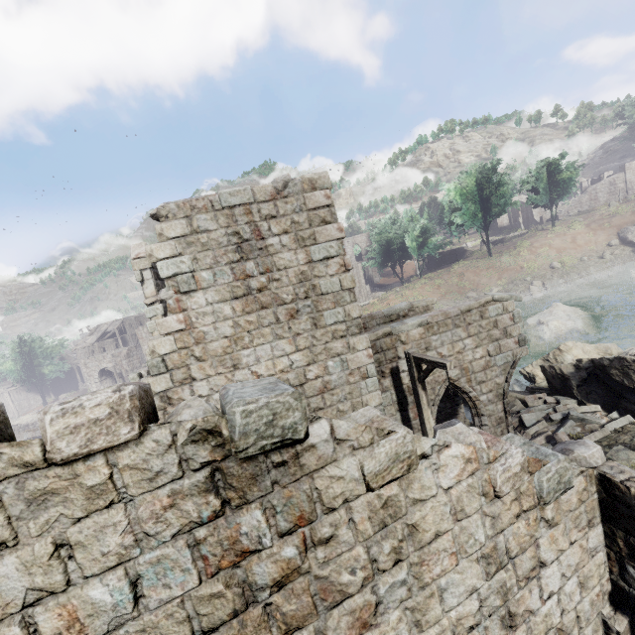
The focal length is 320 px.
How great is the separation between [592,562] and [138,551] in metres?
6.41

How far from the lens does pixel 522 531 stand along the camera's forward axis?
4.25 metres

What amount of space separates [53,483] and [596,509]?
6.98 metres

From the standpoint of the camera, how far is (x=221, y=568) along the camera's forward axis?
9.21 feet

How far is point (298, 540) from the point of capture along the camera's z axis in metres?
3.06

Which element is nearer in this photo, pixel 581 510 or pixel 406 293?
pixel 581 510

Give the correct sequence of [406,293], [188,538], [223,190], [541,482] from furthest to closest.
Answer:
[406,293] → [223,190] → [541,482] → [188,538]

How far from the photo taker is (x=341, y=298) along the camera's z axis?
8211mm

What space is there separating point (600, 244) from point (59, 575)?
170 ft

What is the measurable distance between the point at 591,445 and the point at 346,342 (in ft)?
16.7

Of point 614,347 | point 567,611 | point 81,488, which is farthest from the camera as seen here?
point 614,347

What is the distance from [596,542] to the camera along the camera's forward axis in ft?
16.1

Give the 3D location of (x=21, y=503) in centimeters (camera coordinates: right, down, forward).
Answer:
(-216, 135, 231)

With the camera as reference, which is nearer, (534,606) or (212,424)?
(212,424)

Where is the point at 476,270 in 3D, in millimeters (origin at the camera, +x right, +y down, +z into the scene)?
(20846, -6169, 41562)

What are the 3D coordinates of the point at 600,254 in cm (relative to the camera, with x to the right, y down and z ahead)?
(3312, -737, 3712)

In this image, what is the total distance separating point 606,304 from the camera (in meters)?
28.7

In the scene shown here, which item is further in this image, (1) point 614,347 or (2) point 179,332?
(1) point 614,347

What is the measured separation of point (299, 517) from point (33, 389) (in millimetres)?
80134

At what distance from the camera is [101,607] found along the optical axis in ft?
8.18

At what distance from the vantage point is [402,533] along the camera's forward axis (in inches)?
138

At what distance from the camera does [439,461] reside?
3701 millimetres

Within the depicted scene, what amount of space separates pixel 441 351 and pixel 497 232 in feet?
251
